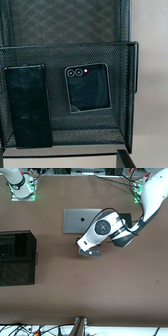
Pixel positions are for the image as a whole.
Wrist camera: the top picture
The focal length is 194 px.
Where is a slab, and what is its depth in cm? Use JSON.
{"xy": [28, 105], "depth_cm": 33.7}
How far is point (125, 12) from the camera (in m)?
0.345
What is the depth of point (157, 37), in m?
0.445
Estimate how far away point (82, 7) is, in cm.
42.7
